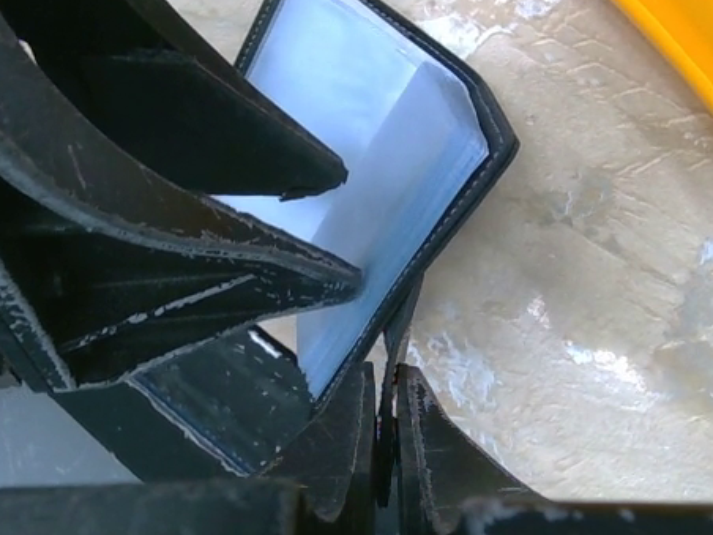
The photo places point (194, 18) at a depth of 10.3 inches.
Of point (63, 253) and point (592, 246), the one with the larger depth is point (592, 246).
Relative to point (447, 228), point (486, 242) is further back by 2.6 inches.
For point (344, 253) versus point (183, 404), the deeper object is point (183, 404).
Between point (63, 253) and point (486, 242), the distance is 5.4 inches.
